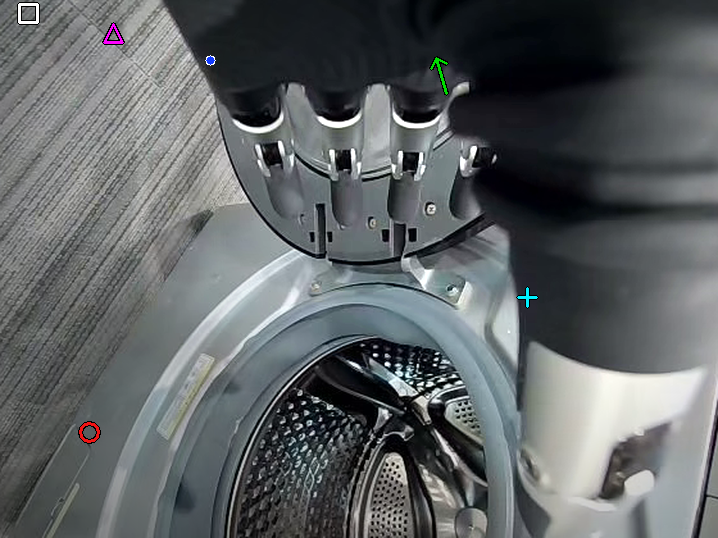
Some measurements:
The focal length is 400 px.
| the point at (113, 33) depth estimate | 59 cm. |
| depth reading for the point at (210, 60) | 9 cm. |
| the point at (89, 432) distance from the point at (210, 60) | 54 cm. |
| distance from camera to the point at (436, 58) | 7 cm. |
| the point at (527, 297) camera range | 7 cm. |
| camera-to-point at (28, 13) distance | 52 cm. |
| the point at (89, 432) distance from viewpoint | 48 cm. |
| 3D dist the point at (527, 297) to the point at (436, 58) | 4 cm. |
